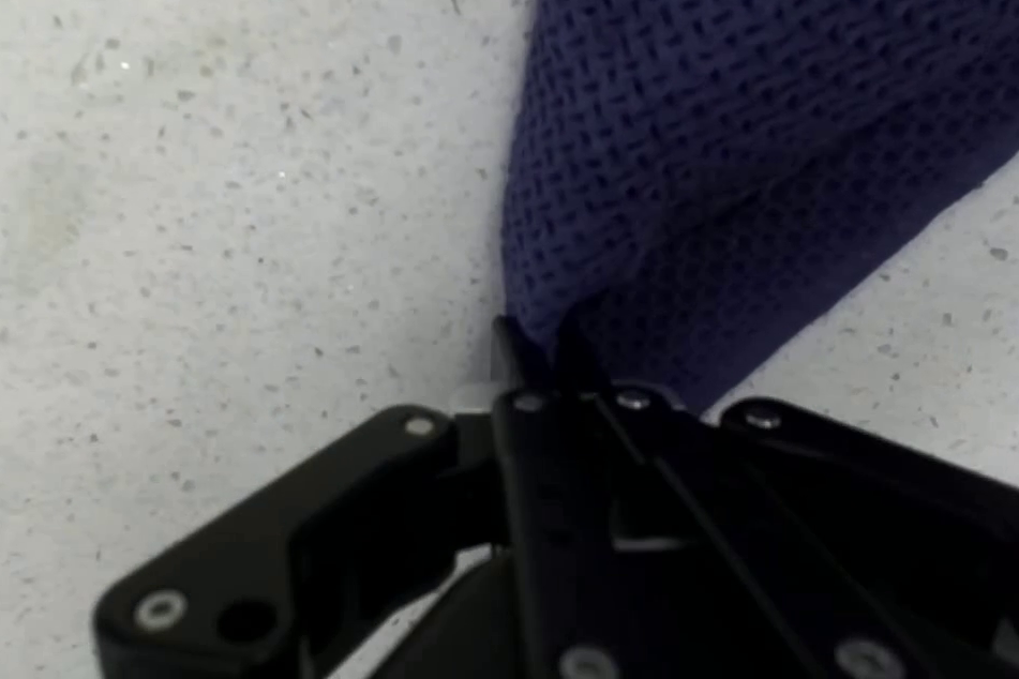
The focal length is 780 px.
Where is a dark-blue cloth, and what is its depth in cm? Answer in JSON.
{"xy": [799, 64], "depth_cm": 14.5}
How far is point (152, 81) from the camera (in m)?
0.16
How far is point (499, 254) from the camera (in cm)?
17.8
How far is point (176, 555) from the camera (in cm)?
9.2
